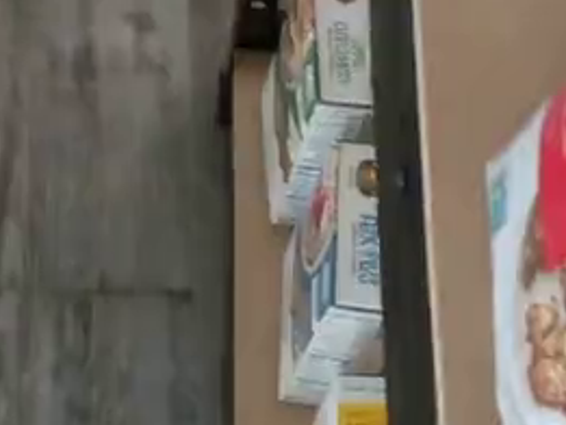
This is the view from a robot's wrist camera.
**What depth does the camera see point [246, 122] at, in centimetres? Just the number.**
115.0

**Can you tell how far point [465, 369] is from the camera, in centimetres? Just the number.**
36.4

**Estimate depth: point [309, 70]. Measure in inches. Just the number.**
37.4

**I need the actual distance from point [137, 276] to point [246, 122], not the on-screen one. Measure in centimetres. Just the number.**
16.5

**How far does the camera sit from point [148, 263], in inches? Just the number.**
45.8

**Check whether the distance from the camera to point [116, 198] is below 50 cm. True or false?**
false

